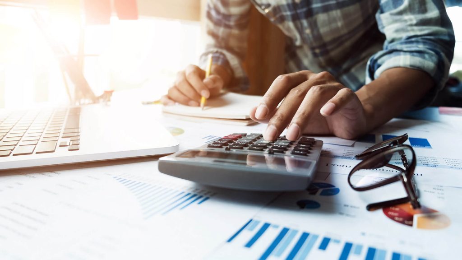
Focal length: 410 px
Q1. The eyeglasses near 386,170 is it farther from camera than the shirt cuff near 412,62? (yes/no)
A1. no

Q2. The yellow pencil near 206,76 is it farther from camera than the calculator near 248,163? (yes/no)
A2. yes

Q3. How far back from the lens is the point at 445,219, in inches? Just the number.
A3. 12.4

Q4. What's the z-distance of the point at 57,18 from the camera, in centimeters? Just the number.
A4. 65.9

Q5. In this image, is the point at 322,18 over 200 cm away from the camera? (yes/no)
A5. no

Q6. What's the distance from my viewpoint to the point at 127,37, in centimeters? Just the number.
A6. 93.1

